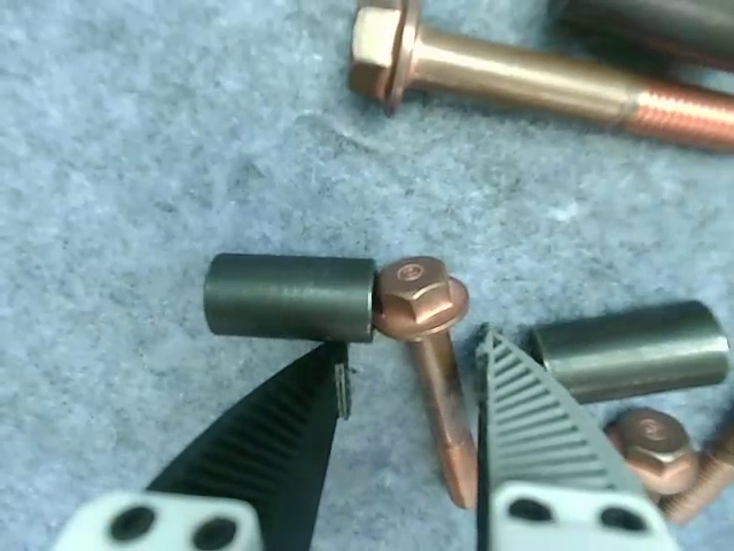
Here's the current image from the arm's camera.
The difference in camera distance, point (70, 410) minus point (569, 256), is 1.1 in.
Along the camera's viewing axis, point (204, 409) is 5.3 in out.
Point (204, 409) and point (353, 440) sit about 1.6 in from each other.
With point (555, 300) set to zero depth, point (353, 440) sits at 0.8 in.
The segment joining point (83, 270) and point (367, 230) has a length of 2.6 in.
In camera coordinates, point (367, 230) has a depth of 4.3 in.
